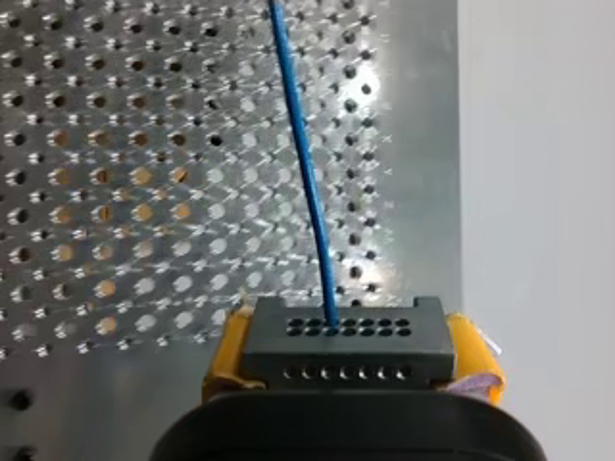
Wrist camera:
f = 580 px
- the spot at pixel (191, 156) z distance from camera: 13.0 inches
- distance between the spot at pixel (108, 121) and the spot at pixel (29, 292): 3.9 inches
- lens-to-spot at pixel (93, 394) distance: 12.4 inches
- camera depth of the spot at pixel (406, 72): 14.0 inches
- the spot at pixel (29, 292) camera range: 12.2 inches
